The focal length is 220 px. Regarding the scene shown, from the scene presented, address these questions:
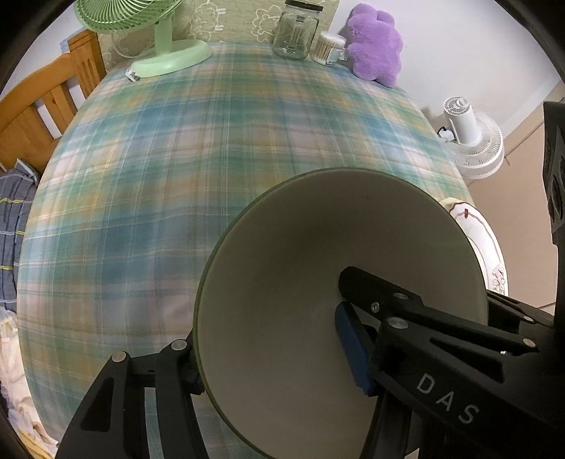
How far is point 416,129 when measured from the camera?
314mm

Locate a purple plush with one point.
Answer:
(378,46)

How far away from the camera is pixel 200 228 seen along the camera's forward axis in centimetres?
16.8

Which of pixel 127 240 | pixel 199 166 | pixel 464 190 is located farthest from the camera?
pixel 464 190

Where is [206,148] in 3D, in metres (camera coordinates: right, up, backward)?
(-0.080, 0.101, -0.196)

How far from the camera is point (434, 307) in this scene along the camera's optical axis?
9.4 cm

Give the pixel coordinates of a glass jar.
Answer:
[296,31]

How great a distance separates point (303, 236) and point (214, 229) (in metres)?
0.097

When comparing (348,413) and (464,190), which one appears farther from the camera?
(464,190)

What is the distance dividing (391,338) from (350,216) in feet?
0.210

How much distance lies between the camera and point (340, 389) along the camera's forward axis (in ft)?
0.320

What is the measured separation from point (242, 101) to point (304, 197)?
9.08 inches

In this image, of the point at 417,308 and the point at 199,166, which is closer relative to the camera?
the point at 417,308

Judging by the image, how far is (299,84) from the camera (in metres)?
0.275

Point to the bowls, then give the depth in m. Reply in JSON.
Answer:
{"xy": [317, 247], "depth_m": 0.108}

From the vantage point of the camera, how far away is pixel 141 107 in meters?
0.202

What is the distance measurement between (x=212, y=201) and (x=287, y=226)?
11.2 centimetres

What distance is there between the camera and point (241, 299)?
84 mm

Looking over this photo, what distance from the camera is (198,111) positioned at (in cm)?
21.4

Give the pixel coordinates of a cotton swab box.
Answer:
[330, 48]

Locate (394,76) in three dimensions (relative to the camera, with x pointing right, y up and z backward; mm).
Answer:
(250, 387, -333)
